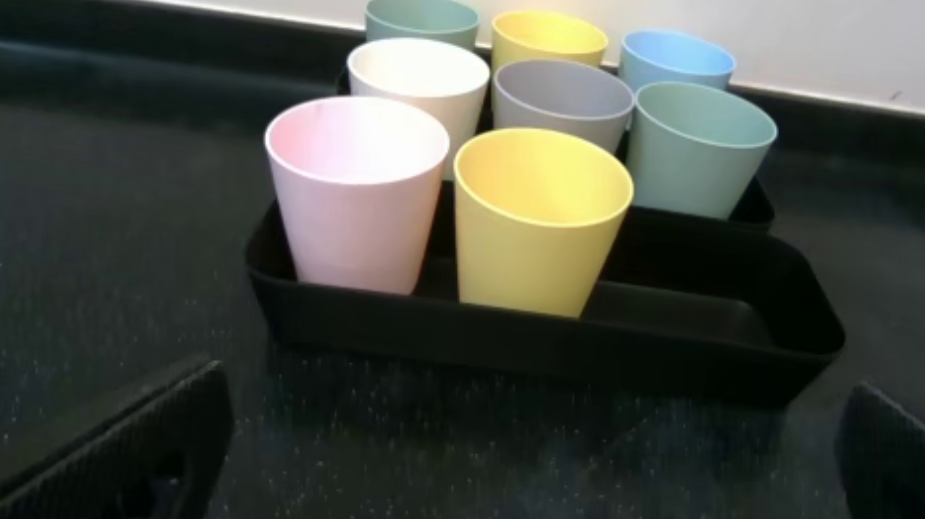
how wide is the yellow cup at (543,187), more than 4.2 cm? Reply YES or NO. YES
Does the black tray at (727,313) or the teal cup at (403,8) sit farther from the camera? The teal cup
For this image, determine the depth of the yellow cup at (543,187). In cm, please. ~32.3 cm
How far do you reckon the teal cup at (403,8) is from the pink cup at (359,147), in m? ~0.185 m
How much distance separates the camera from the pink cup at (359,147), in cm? ~31.5 cm
